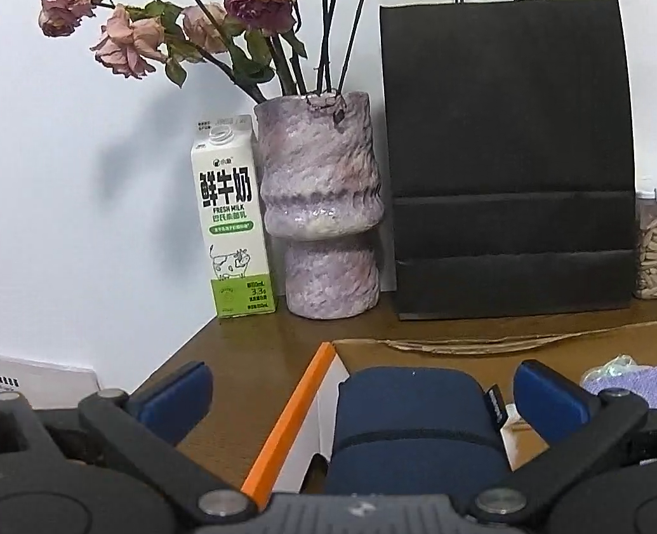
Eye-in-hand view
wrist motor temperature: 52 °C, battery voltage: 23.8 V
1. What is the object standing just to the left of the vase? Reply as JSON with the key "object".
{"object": "milk carton"}
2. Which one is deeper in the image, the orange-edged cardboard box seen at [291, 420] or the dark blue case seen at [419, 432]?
orange-edged cardboard box
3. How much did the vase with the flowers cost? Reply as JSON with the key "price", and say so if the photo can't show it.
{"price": "can't tell from the photo"}
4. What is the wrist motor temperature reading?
52 °C
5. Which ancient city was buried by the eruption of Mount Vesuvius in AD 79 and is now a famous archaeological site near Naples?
The city was Pompeii.
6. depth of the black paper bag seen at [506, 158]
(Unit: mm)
444
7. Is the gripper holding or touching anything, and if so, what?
The gripper is open and doesn't appear to be holding or touching anything.
